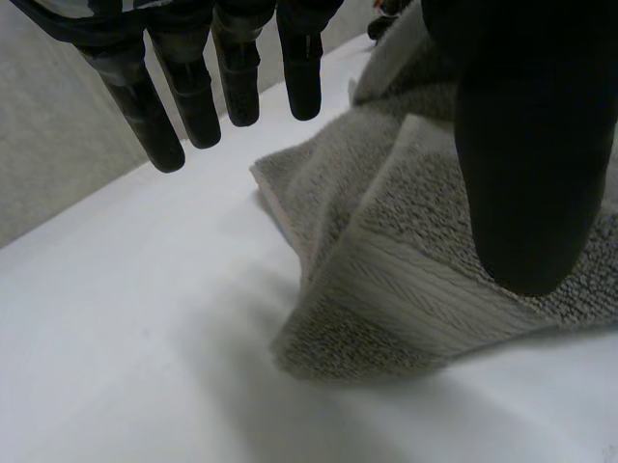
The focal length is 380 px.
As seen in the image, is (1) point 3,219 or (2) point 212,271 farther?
(1) point 3,219

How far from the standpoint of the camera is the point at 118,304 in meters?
0.33

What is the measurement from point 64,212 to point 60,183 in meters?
0.05

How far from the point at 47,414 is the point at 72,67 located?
1.955 ft

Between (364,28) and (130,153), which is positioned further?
(364,28)

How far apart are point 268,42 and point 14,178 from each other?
0.56 metres

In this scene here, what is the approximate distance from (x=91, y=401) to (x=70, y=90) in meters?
0.58

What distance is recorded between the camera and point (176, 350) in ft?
0.88

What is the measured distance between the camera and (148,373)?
0.26m

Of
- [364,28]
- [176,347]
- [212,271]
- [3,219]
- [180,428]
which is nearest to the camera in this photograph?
[180,428]

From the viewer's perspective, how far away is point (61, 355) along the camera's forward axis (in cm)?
29.5

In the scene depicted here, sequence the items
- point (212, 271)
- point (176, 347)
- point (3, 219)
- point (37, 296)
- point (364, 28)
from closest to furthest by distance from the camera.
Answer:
point (176, 347) → point (212, 271) → point (37, 296) → point (3, 219) → point (364, 28)

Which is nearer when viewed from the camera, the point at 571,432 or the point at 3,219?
the point at 571,432

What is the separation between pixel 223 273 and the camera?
0.32 meters

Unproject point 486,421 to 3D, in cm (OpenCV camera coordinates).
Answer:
(8.8, 9.4, 18.8)

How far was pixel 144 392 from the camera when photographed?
24.9 cm

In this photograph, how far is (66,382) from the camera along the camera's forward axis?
269 millimetres

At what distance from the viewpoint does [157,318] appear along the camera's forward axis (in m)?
0.30

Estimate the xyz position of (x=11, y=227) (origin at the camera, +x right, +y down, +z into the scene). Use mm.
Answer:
(-501, -13, 629)

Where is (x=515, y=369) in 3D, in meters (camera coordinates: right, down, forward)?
(0.109, 0.072, 0.199)

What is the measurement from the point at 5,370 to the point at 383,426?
302 mm

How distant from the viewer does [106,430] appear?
23.4 centimetres
